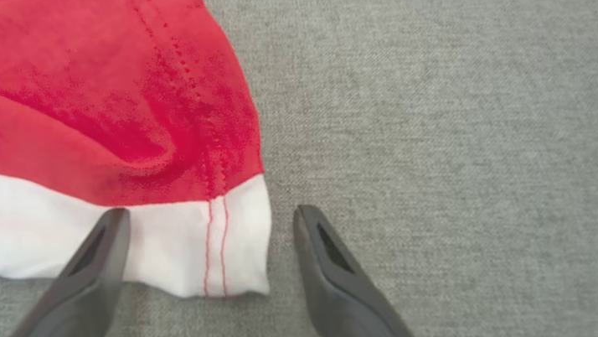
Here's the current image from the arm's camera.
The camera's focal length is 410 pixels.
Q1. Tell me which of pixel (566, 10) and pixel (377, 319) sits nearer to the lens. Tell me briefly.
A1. The nearer one is pixel (377, 319).

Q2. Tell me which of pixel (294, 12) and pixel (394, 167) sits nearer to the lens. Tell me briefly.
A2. The nearer one is pixel (394, 167).

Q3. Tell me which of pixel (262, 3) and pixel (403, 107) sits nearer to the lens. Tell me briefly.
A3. The nearer one is pixel (403, 107).

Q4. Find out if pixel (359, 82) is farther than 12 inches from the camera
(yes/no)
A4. no

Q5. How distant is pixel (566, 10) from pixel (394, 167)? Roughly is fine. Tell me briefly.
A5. About 4 inches, straight-line.

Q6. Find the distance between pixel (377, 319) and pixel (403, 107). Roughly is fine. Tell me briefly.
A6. Around 3 inches, point to point.

